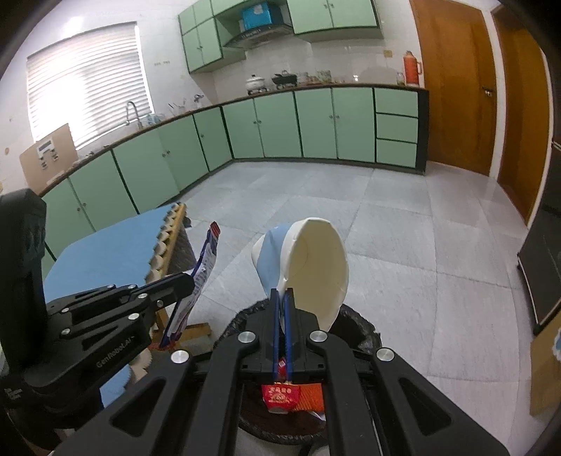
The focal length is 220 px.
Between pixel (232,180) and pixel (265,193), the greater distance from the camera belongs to pixel (232,180).
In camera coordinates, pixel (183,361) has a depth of 0.2 feet.
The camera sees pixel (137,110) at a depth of 5.5 feet.
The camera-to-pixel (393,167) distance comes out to 5.5 feet.
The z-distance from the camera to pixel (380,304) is 2.4 feet.
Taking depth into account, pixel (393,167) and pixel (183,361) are 6.7 feet apart.
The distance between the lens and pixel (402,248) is 3.1 feet.
